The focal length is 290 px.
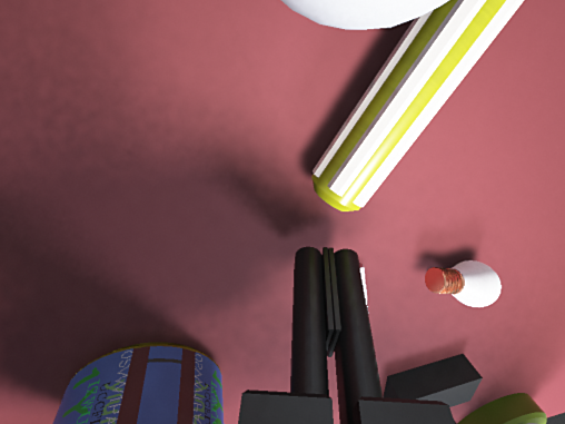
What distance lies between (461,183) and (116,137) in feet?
0.418

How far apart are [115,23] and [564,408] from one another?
0.541 meters

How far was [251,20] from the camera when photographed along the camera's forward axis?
0.075 m

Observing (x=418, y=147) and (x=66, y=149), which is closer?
(x=66, y=149)

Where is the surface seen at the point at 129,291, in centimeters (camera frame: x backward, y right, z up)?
(-11.2, -5.8, -3.0)

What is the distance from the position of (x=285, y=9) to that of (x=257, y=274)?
0.302 ft

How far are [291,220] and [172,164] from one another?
47 millimetres

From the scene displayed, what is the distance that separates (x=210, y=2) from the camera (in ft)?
0.234

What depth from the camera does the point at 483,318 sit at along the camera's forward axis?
18.5cm

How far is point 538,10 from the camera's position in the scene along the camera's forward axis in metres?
0.089

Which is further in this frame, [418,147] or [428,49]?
[418,147]

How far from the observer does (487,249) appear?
148 mm

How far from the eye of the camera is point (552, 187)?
0.134 meters

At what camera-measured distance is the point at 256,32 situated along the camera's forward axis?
0.251 ft

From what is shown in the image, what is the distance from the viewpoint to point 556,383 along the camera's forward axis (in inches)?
11.27

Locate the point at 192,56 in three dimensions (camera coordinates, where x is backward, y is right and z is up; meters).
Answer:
(-0.076, -0.024, 0.041)
